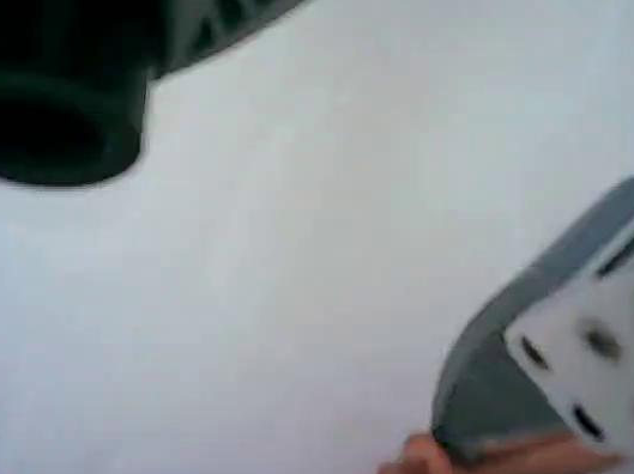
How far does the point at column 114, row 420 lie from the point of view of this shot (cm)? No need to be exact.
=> Roughly 26 centimetres from the viewpoint.
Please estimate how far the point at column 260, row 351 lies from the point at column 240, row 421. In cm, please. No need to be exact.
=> It comes to 4 centimetres.
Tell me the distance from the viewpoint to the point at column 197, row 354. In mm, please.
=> 253 millimetres from the camera.
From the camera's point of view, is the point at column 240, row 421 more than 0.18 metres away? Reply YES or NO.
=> YES.
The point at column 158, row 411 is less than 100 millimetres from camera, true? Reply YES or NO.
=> NO.
